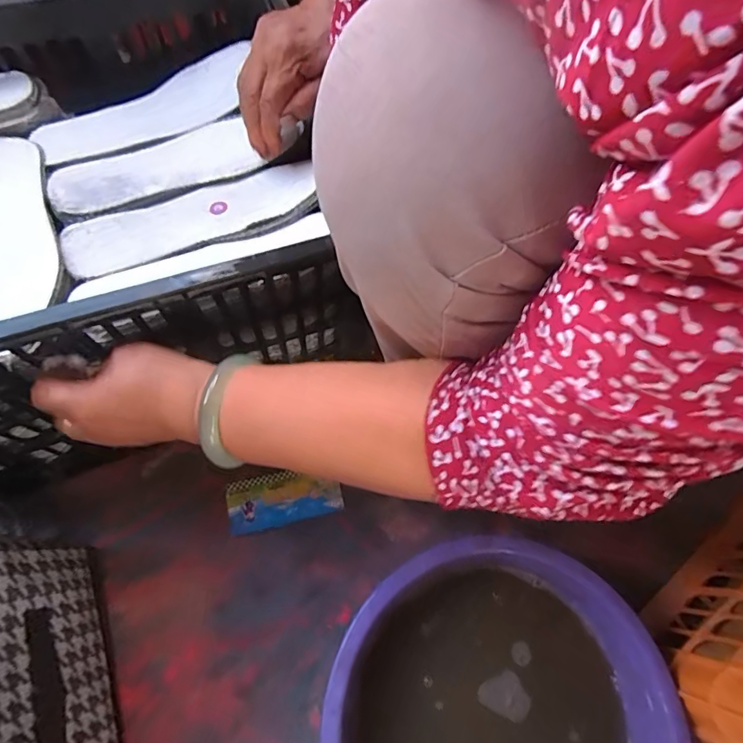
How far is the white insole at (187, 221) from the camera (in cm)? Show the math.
Endpoints: (63, 259), (314, 187)
Actual size ≈ 22.4 cm
Apparent size = sqrt((314 - 63)^2 + (259 - 187)^2) = 261 px
Focal length ≈ 450 px
Depth = focal length * actual size / apparent size = 450 * 22.4 / 261 = 38.6 cm
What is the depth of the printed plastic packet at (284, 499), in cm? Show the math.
Endpoints: (227, 511), (340, 486)
Actual size ≈ 13.1 cm
Apparent size = sqrt((340 - 227)^2 + (511 - 486)^2) = 116 px
Depth = focal length * actual size / apparent size = 450 * 13.1 / 116 = 50.8 cm
